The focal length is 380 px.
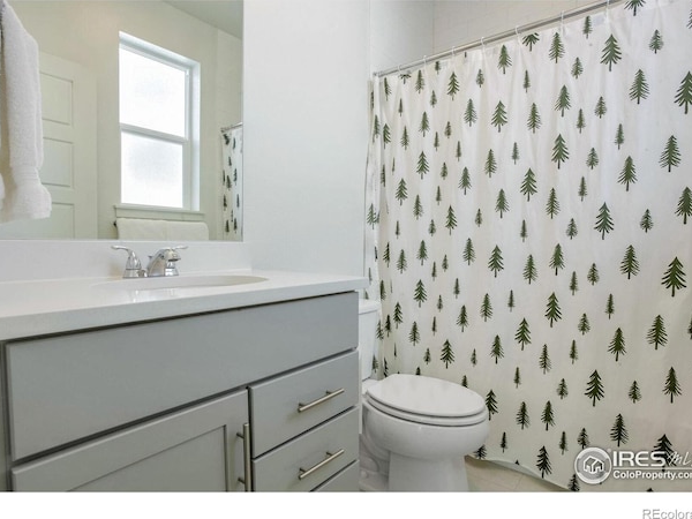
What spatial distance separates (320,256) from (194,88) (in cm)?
78

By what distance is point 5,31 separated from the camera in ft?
2.61

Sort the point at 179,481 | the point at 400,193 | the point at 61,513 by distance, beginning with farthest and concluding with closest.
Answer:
the point at 400,193 > the point at 179,481 > the point at 61,513

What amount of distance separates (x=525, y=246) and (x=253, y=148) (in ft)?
3.59

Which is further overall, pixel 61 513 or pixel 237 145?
pixel 237 145

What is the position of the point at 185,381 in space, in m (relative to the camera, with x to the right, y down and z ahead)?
(-0.28, 0.21, 0.66)

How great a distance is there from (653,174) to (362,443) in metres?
1.42

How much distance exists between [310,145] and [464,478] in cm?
141

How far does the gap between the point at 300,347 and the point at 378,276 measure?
1055 mm

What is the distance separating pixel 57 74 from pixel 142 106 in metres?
0.20

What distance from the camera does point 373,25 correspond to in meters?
1.88

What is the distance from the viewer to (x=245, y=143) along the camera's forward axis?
136cm

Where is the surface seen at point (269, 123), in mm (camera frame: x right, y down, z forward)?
(-288, -509, 1434)

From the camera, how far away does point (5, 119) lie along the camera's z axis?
78cm

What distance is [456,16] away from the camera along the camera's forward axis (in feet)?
7.40

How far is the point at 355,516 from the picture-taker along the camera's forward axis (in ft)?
1.96

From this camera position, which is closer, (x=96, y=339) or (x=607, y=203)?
(x=96, y=339)

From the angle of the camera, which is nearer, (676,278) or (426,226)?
(676,278)

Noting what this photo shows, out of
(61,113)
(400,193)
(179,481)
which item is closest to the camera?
(179,481)

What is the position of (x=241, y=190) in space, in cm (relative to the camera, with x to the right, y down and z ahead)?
(-37, -24, 135)

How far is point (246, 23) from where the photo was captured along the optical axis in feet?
4.41

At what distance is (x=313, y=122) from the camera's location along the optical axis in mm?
1614

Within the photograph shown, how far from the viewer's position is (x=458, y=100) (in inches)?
63.6
